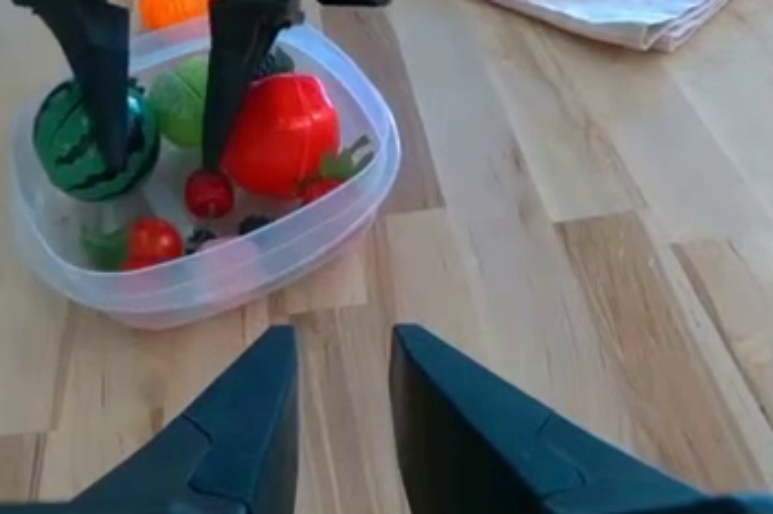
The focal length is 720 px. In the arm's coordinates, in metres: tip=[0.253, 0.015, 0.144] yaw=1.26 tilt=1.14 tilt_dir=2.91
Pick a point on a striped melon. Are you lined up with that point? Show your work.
Striped melon: pixel (91, 143)
Where the gripper would land if lowered vertically: below the image
Offset right in the image ≈ -0.110 m
Offset up in the image ≈ 0.180 m
Image right, in the arm's axes = (cos(yaw), sin(yaw)) = (cos(1.26), sin(1.26)) = (0.306, 0.952)
Image up, in the arm's axes = (-sin(yaw), cos(yaw)) = (-0.952, 0.306)
Move = offset right × image right + offset up × image up = -0.110 × (0.306, 0.952) + 0.180 × (-0.952, 0.306) = (-0.205, -0.050) m
New position = tip + move = (0.253, 0.015) + (-0.205, -0.050) = (0.048, -0.035) m
Length of the move = √((-0.205)² + (-0.050)²) = 0.211 m
Lined up (within 0.02 m)? 0.211 ≥ 0.02, so no
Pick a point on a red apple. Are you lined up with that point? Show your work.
Red apple: pixel (277, 132)
Where the gripper would land if lowered vertically: below the image
Offset right in the image ≈ -0.031 m
Offset up in the image ≈ 0.180 m
Image right, in the arm's axes = (cos(yaw), sin(yaw)) = (cos(1.26), sin(1.26)) = (0.306, 0.952)
Image up, in the arm's axes = (-sin(yaw), cos(yaw)) = (-0.952, 0.306)
Move = offset right × image right + offset up × image up = -0.031 × (0.306, 0.952) + 0.180 × (-0.952, 0.306) = (-0.181, 0.026) m
New position = tip + move = (0.253, 0.015) + (-0.181, 0.026) = (0.072, 0.041) m
Length of the move = √((-0.181)² + 0.026²) = 0.183 m
Lined up (within 0.02 m)? 0.183 ≥ 0.02, so no
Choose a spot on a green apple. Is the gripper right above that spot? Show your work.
Green apple: pixel (181, 99)
Where the gripper would land if lowered vertically: below the image
Offset right in the image ≈ -0.075 m
Offset up in the image ≈ 0.211 m
Image right, in the arm's axes = (cos(yaw), sin(yaw)) = (cos(1.26), sin(1.26)) = (0.306, 0.952)
Image up, in the arm's axes = (-sin(yaw), cos(yaw)) = (-0.952, 0.306)
Move = offset right × image right + offset up × image up = -0.075 × (0.306, 0.952) + 0.211 × (-0.952, 0.306) = (-0.224, -0.007) m
New position = tip + move = (0.253, 0.015) + (-0.224, -0.007) = (0.029, 0.008) m
Length of the move = √((-0.224)² + (-0.007)²) = 0.224 m
Lined up (within 0.02 m)? 0.224 ≥ 0.02, so no
